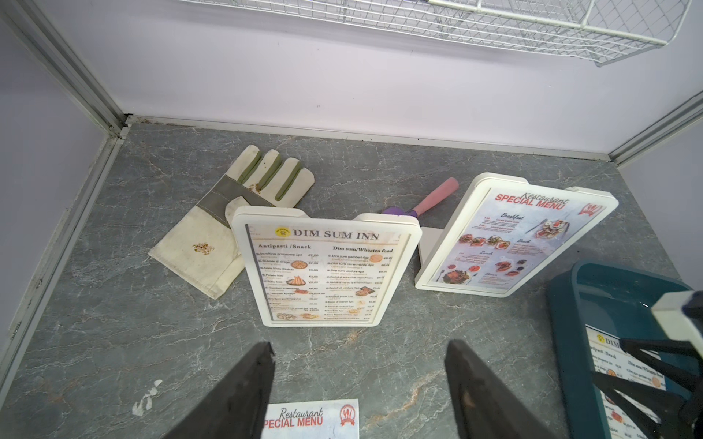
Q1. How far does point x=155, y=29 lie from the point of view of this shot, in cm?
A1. Its depth is about 38.3 centimetres.

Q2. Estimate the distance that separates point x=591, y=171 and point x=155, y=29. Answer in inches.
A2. It's about 37.5 inches.

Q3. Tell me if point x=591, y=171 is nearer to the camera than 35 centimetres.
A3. No.

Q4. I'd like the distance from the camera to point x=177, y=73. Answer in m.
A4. 0.439 metres, roughly.

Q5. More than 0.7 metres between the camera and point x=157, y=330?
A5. No.

